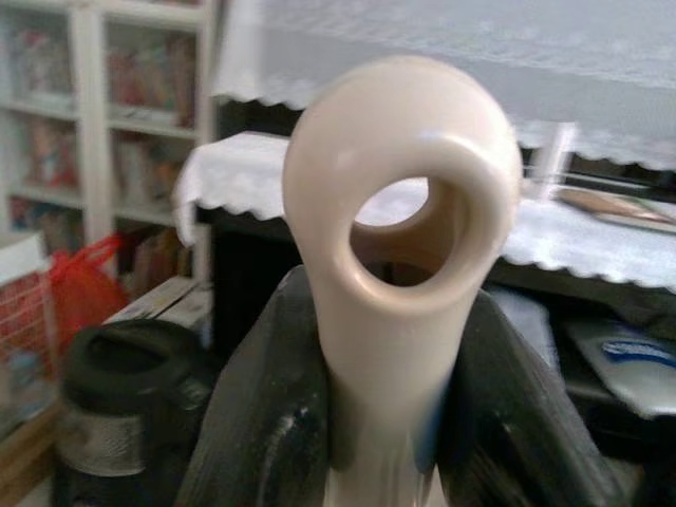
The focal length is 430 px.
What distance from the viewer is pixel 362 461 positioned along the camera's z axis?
6.9cm

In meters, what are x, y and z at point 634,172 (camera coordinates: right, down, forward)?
(0.647, -0.178, 0.937)

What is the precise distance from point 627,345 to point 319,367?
37.68 inches

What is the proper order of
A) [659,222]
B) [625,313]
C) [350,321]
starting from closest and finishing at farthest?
[350,321]
[659,222]
[625,313]

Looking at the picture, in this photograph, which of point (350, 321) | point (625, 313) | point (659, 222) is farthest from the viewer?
point (625, 313)

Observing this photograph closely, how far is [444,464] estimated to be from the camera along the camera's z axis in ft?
0.229

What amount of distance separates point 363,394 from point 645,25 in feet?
3.586

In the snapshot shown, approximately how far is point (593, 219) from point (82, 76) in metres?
1.239

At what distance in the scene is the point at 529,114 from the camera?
91.6 cm

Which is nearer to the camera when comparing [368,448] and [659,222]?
[368,448]

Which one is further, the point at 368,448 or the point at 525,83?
the point at 525,83

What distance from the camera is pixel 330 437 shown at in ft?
0.220

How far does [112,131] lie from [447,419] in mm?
1380

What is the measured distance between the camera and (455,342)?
6.2 centimetres

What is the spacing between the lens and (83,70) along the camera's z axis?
110.1 cm

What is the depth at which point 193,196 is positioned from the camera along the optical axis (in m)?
0.793

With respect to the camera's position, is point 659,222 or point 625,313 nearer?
point 659,222

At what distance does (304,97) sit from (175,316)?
2.019ft

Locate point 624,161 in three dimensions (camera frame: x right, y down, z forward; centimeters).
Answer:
(61.4, -20.0, 91.9)

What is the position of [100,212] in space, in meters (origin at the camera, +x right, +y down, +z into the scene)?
(-0.699, -0.117, 1.231)

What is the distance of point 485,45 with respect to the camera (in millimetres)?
884

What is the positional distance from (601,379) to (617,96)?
0.580m

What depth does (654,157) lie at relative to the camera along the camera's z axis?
0.913m
